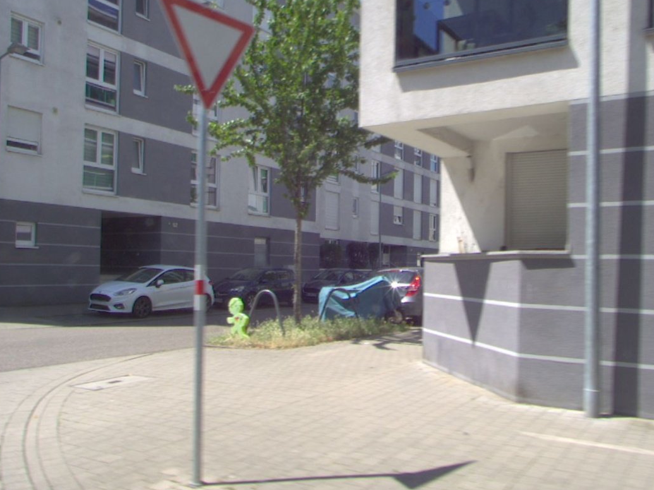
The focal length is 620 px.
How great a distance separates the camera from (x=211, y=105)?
14.3ft

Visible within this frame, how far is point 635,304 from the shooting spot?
580 centimetres

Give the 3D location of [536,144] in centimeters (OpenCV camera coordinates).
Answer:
(305, -140, 889)

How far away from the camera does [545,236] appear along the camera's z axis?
8919 mm

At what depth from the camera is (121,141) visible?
22.9 m

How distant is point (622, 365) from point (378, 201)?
38.2 meters

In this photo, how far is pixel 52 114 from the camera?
67.7 ft

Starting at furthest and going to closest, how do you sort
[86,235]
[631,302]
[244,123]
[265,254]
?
[265,254] → [86,235] → [244,123] → [631,302]

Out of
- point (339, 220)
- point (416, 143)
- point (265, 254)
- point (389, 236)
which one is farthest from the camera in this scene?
point (389, 236)

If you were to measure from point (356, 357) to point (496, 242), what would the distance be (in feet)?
8.91

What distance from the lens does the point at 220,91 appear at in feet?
14.5

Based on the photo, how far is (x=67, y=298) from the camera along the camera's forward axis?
21049 millimetres

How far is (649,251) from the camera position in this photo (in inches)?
227

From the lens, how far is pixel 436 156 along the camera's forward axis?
9.28 meters

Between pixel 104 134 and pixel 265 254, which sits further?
pixel 265 254

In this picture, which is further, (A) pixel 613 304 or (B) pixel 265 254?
(B) pixel 265 254

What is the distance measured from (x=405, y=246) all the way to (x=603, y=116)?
42176 mm

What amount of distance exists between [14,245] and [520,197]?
1627 centimetres

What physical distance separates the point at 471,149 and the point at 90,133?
658 inches

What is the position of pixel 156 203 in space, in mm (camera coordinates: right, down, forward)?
(-6507, -1512, 24153)

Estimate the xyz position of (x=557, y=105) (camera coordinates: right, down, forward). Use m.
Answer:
(2.44, -1.42, 6.46)

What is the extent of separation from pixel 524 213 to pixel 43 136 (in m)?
16.7

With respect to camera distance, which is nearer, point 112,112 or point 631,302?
point 631,302
